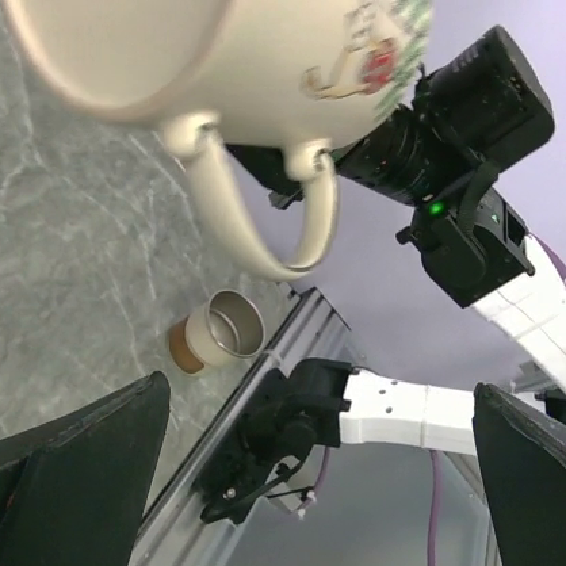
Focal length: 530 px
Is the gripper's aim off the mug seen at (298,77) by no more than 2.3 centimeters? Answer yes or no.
no

